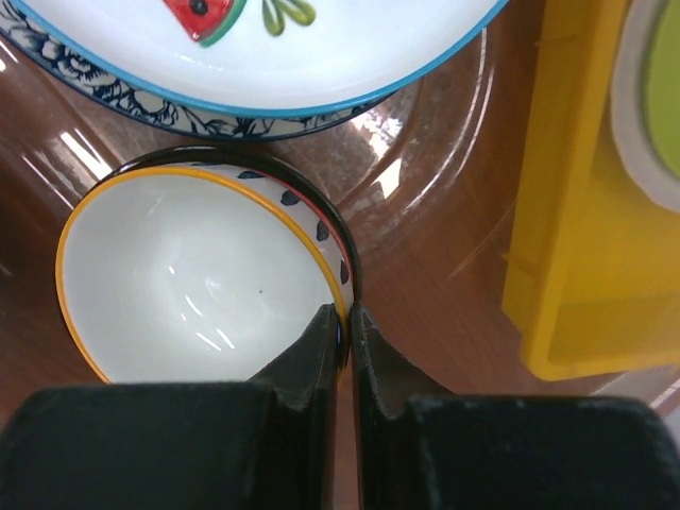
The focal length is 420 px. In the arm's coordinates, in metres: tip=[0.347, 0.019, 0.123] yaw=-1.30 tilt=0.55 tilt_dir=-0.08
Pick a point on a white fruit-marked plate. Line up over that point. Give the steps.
White fruit-marked plate: pixel (355, 50)
Where the gripper would land: (309, 228)
Offset right in the image: about 0.010 m
Offset up in the image: about 0.088 m
Image right, in the arm's axes = (cos(yaw), sin(yaw)) = (cos(-1.30), sin(-1.30)) = (0.267, -0.964)
Image up, in the arm's axes = (-sin(yaw), cos(yaw)) = (0.964, 0.267)
Move = offset right * image right + offset up * image up = 0.010 * (0.267, -0.964) + 0.088 * (0.964, 0.267) = (0.088, 0.014) m
New position = tip + move = (0.347, 0.019) + (0.088, 0.014) = (0.435, 0.033) m
Distance to move = sqrt(0.088^2 + 0.014^2) = 0.089 m
Lined up before the move (within 0.02 m)? 0.089 >= 0.02, so no
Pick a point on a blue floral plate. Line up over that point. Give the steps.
Blue floral plate: pixel (50, 53)
Where the gripper would land: (309, 228)
Offset right in the image: about -0.097 m
Offset up in the image: about 0.087 m
Image right, in the arm's axes = (cos(yaw), sin(yaw)) = (cos(-1.30), sin(-1.30)) = (0.267, -0.964)
Image up, in the arm's axes = (-sin(yaw), cos(yaw)) = (0.964, 0.267)
Move = offset right * image right + offset up * image up = -0.097 * (0.267, -0.964) + 0.087 * (0.964, 0.267) = (0.058, 0.117) m
New position = tip + move = (0.347, 0.019) + (0.058, 0.117) = (0.405, 0.136) m
Distance to move = sqrt(0.058^2 + 0.117^2) = 0.131 m
Lined up before the move (within 0.02 m)? 0.131 >= 0.02, so no
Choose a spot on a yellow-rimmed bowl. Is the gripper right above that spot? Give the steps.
Yellow-rimmed bowl: pixel (189, 281)
Where the gripper would land: (309, 228)
Offset right in the image: about -0.060 m
Offset up in the image: about -0.002 m
Image right, in the arm's axes = (cos(yaw), sin(yaw)) = (cos(-1.30), sin(-1.30)) = (0.267, -0.964)
Image up, in the arm's axes = (-sin(yaw), cos(yaw)) = (0.964, 0.267)
Move = offset right * image right + offset up * image up = -0.060 * (0.267, -0.964) + (-0.002) * (0.964, 0.267) = (-0.018, 0.057) m
New position = tip + move = (0.347, 0.019) + (-0.018, 0.057) = (0.329, 0.076) m
Distance to move = sqrt((-0.018)^2 + 0.057^2) = 0.060 m
Lined up (within 0.02 m)? 0.060 >= 0.02, so no
